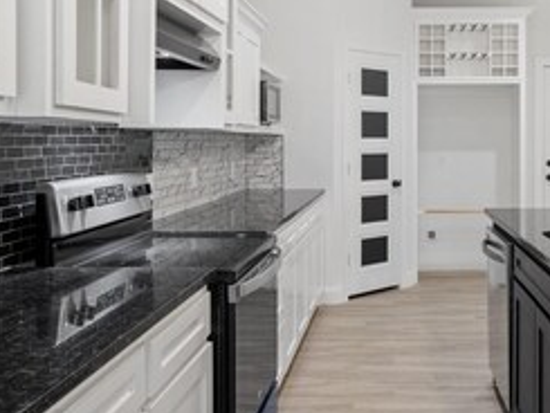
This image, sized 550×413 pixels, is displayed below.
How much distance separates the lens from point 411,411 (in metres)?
3.10

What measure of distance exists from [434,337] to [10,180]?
3006 mm

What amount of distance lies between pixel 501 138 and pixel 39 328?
211 inches

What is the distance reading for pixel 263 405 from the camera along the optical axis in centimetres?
252

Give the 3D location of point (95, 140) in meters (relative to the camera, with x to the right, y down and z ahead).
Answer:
(-0.67, -0.27, 2.56)

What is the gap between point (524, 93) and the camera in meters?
5.37

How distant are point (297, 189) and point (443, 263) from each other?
81.8 inches

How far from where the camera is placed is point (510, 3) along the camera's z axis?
5.80 metres

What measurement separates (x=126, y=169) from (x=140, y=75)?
2.83ft

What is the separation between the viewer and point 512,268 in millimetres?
2550

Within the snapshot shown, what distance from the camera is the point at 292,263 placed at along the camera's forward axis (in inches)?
137

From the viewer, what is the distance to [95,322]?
148 cm

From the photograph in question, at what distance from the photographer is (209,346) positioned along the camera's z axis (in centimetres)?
198

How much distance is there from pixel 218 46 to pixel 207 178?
4.19 feet

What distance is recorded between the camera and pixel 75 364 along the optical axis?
122 centimetres

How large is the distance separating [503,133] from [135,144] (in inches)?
167

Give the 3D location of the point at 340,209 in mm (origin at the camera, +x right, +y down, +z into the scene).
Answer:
(561, 17, 5137)

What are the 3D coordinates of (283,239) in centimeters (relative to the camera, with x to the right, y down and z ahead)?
(7, 15, 315)
